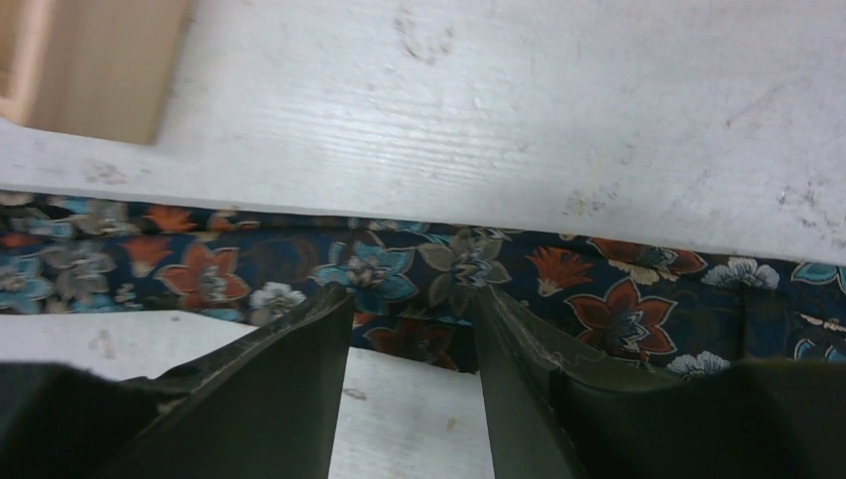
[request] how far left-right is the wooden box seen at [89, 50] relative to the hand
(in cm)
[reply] Left: 10.8 centimeters
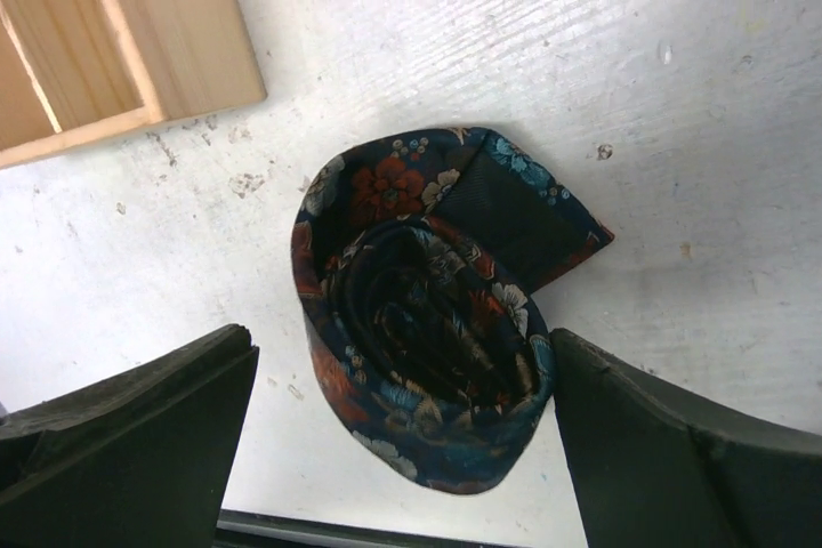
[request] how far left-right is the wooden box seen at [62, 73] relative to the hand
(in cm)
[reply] Left: 14.6 centimeters
